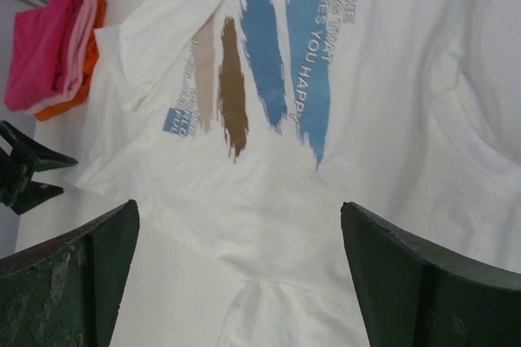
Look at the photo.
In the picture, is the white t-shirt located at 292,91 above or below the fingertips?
above

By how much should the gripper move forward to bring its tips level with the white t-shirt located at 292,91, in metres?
0.186 m

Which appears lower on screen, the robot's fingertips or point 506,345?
point 506,345

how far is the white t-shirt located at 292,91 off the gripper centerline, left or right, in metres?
0.048 m right

